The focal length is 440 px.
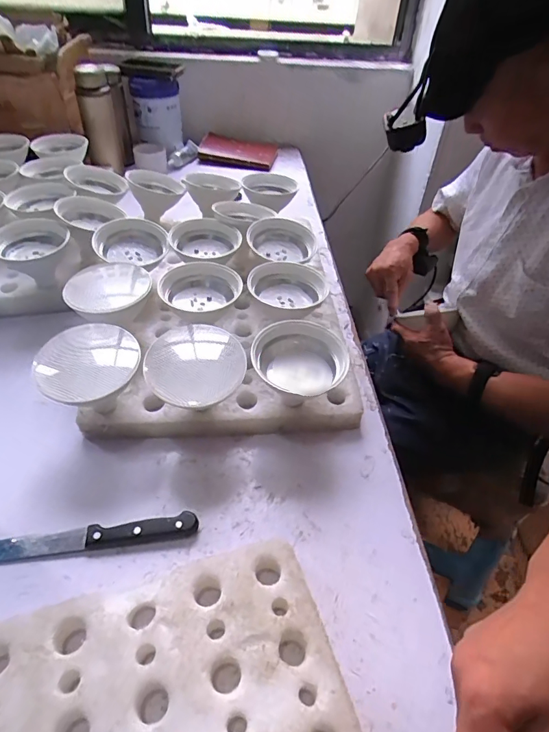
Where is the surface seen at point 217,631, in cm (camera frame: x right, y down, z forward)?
(-5.3, 25.0, 41.7)

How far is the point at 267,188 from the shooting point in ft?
2.993

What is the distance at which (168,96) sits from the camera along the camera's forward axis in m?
1.121

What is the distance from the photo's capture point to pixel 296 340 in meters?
0.562

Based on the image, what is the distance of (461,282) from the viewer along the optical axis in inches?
27.88

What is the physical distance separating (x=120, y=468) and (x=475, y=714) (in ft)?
1.431

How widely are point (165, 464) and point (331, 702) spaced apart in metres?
0.302

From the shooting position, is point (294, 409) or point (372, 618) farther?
point (294, 409)

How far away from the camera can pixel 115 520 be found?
1.643 feet

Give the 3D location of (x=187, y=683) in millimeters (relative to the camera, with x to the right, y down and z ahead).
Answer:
(-71, 260, 363)

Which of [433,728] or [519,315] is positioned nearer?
[433,728]

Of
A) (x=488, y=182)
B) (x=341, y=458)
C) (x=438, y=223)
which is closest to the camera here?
(x=341, y=458)

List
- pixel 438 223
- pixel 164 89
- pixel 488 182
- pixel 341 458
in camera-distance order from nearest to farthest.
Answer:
pixel 341 458 → pixel 488 182 → pixel 438 223 → pixel 164 89

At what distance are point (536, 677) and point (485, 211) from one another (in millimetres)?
645

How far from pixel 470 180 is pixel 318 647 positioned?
77.0 centimetres

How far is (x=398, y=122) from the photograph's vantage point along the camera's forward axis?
0.545 m

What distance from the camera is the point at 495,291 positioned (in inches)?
25.66

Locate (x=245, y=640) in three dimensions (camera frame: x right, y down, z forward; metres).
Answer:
(-0.025, 0.239, 0.387)

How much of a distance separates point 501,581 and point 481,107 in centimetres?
118.6

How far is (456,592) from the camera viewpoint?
1.108 metres

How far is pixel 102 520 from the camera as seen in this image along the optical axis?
502 mm

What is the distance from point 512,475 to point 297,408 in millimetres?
487
